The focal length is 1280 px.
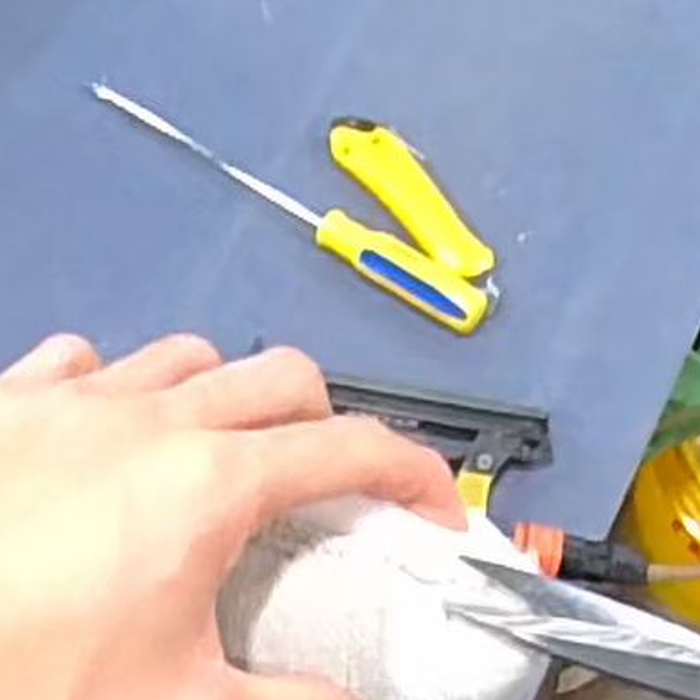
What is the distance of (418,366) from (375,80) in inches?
8.46

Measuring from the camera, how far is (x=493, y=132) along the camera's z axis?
0.85m

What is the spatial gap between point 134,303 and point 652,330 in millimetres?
317

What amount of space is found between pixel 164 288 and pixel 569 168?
26.9 centimetres

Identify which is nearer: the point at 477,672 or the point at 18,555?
the point at 18,555

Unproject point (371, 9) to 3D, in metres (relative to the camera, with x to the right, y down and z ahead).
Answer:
(0.014, -0.234, 0.898)

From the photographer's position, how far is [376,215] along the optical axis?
0.81 meters

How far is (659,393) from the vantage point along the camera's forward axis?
2.510ft

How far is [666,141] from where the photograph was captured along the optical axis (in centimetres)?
83.1

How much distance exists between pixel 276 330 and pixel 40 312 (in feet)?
0.49

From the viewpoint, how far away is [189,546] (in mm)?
280

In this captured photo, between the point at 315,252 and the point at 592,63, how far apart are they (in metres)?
0.24

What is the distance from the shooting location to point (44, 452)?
29.1 cm

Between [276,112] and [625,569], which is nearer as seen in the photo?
[625,569]

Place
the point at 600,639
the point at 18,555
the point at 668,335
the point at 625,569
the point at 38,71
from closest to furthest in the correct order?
the point at 18,555, the point at 600,639, the point at 625,569, the point at 668,335, the point at 38,71

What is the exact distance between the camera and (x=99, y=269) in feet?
2.66

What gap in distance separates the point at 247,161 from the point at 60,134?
0.12m

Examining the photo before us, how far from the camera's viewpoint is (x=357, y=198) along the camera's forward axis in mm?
818

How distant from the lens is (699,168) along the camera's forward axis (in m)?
0.82

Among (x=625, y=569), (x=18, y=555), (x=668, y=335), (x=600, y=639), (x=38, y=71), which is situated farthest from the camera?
(x=38, y=71)

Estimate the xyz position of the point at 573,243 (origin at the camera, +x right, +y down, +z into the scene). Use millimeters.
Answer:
(138, -65, 804)

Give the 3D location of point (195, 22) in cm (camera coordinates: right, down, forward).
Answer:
(-10.6, -22.3, 88.2)

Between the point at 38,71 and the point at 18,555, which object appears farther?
the point at 38,71
